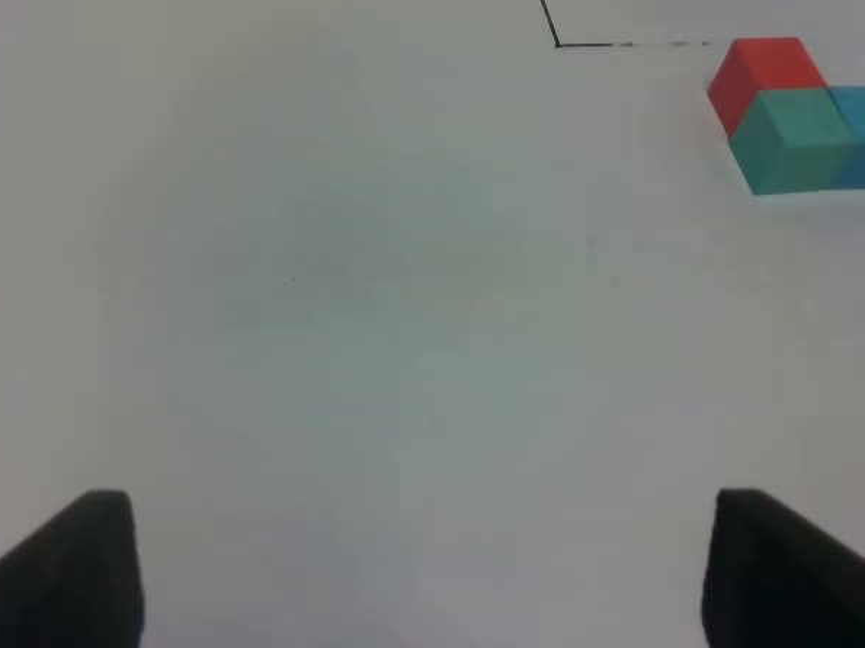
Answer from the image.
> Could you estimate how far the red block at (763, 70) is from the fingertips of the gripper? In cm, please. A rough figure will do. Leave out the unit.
43
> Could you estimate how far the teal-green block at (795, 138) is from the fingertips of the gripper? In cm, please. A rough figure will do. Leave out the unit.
40
